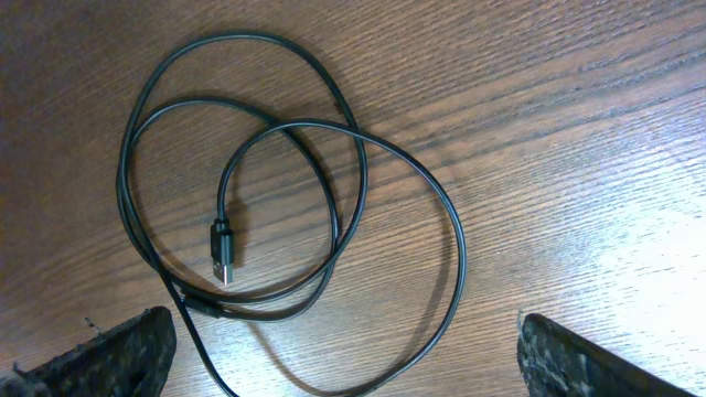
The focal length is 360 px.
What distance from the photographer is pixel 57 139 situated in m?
0.192

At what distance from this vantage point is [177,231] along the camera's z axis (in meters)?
0.193

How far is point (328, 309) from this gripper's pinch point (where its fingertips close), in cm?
9.7

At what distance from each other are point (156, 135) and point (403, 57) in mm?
127

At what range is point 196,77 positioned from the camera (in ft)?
0.551

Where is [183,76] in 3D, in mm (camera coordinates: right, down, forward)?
(-79, -57, 169)

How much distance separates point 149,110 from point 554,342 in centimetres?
19.1

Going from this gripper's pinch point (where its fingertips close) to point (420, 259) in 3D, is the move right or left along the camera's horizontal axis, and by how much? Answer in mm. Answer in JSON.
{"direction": "right", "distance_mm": 34}

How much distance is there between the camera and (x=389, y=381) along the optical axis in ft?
0.633

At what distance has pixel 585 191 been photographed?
0.149m

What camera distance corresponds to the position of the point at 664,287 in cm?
15.3

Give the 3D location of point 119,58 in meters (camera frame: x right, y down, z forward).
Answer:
(-0.112, -0.068, 0.173)

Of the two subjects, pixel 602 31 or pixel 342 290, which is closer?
pixel 602 31

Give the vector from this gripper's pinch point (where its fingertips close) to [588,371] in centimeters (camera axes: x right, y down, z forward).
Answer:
(4.6, -0.1, -2.7)

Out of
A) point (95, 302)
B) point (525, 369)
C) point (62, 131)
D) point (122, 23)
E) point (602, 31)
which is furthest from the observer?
point (95, 302)

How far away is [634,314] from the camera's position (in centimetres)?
15.9

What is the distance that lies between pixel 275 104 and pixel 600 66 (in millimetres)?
134

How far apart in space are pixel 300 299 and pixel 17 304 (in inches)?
7.72

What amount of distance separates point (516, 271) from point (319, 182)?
100mm

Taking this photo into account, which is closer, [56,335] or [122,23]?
[122,23]

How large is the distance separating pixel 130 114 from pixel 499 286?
7.86 inches

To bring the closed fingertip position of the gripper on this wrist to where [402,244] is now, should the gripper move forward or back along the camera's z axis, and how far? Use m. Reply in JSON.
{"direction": "forward", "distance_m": 0.076}

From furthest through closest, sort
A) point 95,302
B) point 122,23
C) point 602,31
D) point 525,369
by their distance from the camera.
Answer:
point 95,302 → point 122,23 → point 602,31 → point 525,369

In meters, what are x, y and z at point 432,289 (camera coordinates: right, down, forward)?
(0.040, 0.045, 0.174)

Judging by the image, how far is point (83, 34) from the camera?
0.173 metres

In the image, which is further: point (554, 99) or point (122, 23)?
point (122, 23)

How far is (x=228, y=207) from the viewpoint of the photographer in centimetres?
18.3
